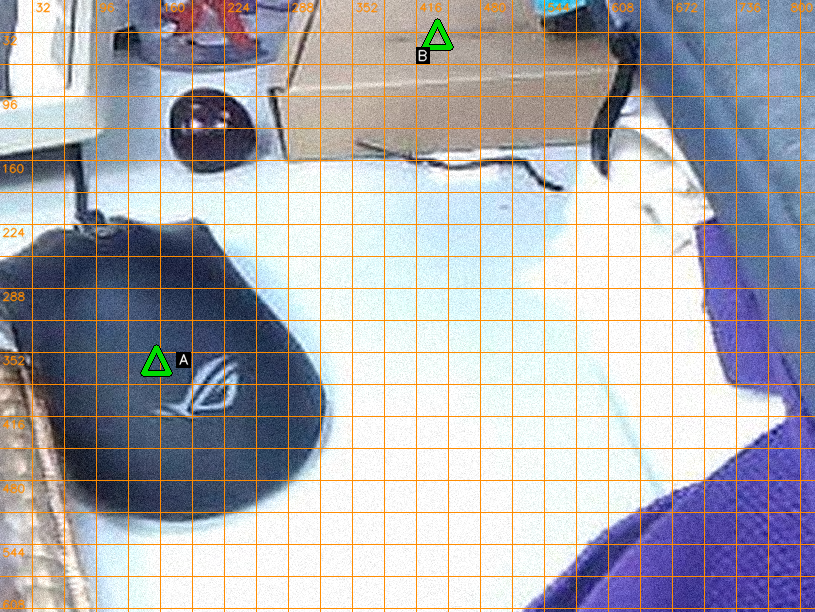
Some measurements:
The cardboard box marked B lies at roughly 46.6 cm from the camera.
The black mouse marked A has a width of 5.9 cm.
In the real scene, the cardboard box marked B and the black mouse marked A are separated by 19.6 cm, point to point.
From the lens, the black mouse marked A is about 31.7 cm away.
